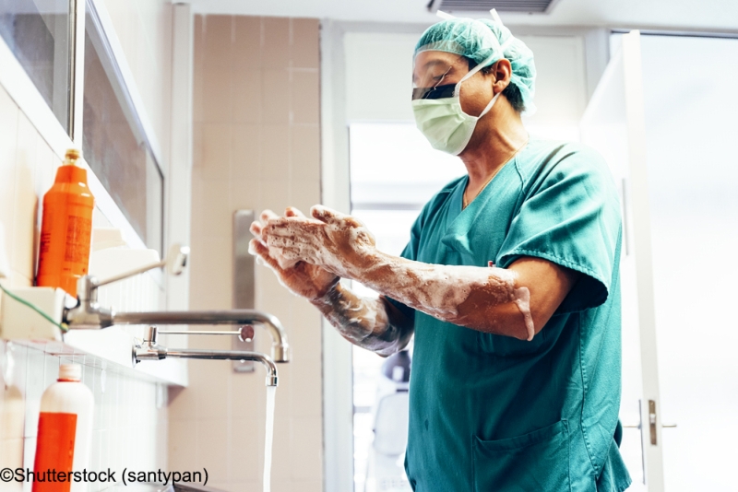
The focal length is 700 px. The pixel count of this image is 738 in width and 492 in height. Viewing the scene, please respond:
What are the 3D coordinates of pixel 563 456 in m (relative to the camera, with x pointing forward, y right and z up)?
(1.16, 0.32, -0.35)

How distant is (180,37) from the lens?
2658mm

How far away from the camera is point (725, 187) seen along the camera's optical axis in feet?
8.17

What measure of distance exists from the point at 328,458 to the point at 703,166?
66.4 inches

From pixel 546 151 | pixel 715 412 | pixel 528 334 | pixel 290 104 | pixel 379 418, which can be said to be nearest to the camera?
pixel 528 334

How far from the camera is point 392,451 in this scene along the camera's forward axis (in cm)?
338

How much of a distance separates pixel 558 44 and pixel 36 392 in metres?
2.53

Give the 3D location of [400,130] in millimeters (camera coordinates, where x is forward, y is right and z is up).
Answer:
(3166, 143, 522)

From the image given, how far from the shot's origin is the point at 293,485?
2.50m

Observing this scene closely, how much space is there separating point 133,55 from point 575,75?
1807mm

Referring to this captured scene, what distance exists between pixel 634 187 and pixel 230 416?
5.15 ft

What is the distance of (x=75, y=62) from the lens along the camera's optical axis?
127cm

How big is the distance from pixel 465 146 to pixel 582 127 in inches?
57.7

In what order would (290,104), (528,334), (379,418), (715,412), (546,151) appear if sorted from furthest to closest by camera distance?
(379,418) → (290,104) → (715,412) → (546,151) → (528,334)

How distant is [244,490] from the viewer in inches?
97.3

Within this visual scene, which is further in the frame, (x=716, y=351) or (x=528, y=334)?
(x=716, y=351)

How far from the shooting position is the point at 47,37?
3.62 ft

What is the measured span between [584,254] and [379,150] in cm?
293

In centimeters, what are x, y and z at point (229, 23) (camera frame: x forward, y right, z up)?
(278, -55, 88)

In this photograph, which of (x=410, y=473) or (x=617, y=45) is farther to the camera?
(x=617, y=45)

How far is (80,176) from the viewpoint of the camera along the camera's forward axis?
907 millimetres

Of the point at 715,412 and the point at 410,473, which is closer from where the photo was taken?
the point at 410,473

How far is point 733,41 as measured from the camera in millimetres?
2963
